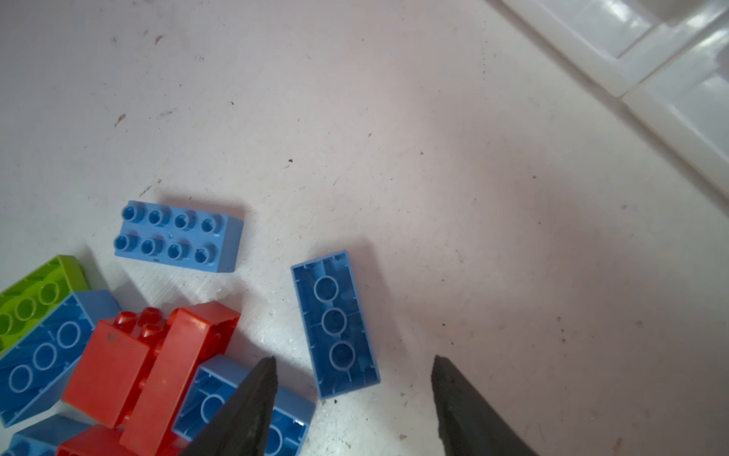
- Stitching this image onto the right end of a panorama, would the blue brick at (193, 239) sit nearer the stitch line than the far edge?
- Yes.
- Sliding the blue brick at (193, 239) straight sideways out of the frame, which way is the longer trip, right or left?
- Right.
